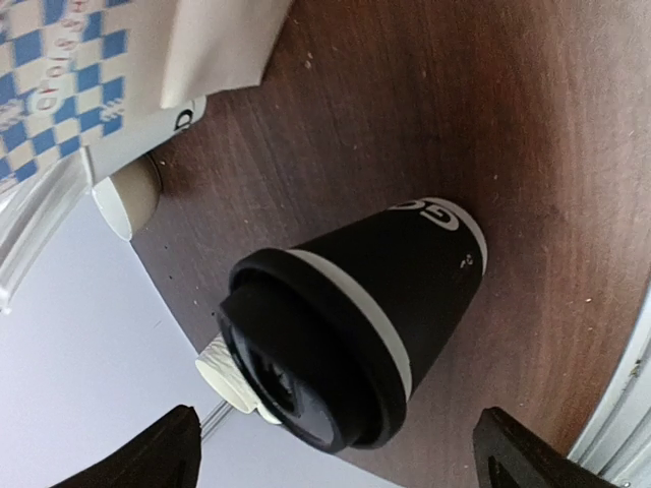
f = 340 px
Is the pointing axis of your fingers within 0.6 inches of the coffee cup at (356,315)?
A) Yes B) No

B

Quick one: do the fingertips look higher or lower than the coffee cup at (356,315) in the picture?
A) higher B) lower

B

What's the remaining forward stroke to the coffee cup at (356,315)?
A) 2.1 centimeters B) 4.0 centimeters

A

